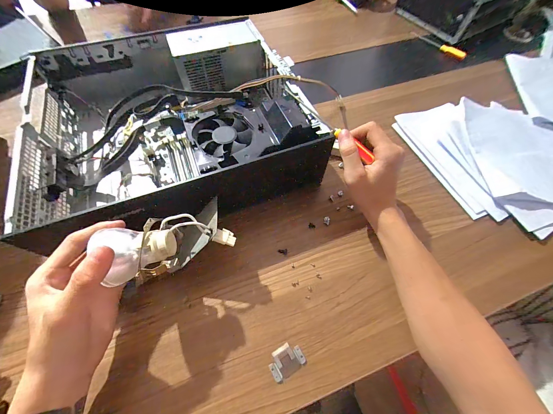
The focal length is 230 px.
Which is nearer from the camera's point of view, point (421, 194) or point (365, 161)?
point (365, 161)

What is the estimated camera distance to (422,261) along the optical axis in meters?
0.267

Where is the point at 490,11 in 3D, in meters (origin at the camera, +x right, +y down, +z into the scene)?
(0.547, -0.500, 0.595)

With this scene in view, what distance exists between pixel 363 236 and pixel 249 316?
0.192 m

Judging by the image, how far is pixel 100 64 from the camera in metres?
0.411

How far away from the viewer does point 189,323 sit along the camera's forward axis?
280 millimetres

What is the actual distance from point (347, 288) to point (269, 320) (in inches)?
4.24

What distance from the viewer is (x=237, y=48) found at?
40.4 centimetres

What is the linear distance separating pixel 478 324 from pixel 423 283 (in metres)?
0.058

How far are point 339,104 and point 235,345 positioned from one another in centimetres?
45.4

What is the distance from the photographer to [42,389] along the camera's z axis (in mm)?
187

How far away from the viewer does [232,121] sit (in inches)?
13.62

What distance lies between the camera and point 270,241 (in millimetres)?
329

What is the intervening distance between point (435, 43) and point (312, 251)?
720mm

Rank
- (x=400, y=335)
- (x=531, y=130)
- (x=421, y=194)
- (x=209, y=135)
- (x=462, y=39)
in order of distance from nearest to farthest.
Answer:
(x=400, y=335) < (x=209, y=135) < (x=421, y=194) < (x=531, y=130) < (x=462, y=39)

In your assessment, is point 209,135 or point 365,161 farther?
point 209,135

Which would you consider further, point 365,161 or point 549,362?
point 549,362

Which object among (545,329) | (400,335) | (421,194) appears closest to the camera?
(400,335)

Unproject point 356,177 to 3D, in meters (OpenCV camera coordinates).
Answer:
(0.094, -0.035, 0.274)

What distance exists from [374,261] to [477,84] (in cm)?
65.8

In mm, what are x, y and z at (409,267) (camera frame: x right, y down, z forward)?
(154, 71, 271)

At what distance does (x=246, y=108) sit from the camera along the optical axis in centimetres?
35.5

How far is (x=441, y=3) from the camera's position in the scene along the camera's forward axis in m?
0.641
